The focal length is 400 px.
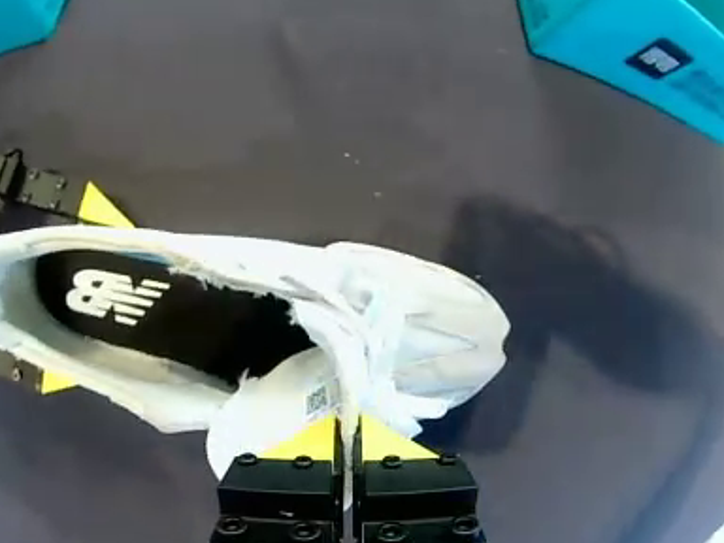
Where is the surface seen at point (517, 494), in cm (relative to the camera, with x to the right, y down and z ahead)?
(12.9, 18.3, 27.1)

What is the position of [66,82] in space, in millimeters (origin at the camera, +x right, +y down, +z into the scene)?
(-219, -142, 210)

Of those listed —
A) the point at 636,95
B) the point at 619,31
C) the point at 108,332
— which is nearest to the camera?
the point at 108,332

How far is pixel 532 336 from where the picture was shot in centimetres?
27.5

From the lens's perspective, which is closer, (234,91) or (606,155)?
(234,91)

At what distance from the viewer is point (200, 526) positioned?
22.2 cm

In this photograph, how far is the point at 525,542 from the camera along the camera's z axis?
0.273m

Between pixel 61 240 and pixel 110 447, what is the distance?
16.1cm

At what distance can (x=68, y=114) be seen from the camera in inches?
8.33

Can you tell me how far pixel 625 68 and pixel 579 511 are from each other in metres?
0.416

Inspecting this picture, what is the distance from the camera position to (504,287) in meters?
0.271

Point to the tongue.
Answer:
[293,408]

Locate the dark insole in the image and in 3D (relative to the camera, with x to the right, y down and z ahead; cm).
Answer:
(127, 298), at (-12.4, 1.5, 18.3)

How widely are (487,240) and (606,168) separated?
0.495ft

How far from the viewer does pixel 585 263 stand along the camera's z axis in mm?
289

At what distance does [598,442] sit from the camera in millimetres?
290

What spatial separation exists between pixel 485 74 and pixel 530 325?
197mm

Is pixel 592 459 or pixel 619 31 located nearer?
pixel 619 31

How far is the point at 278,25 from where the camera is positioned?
245 mm
